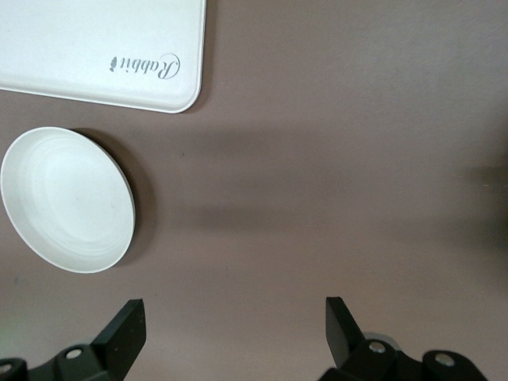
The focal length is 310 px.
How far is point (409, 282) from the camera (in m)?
0.337
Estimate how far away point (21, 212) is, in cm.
41.9
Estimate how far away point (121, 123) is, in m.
0.359
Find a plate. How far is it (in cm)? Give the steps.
Position in the image: (67, 198)
Edge pixels: (11, 143), (123, 255)
Apparent span = √((123 − 11)² + (255 − 143)²) = 158 px
Physical span ≈ 19.1 cm
Distance = focal length × physical span / apparent span = 310 × 19.1 / 158 = 37.5 cm
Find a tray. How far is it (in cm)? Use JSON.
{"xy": [103, 47], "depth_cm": 32.9}
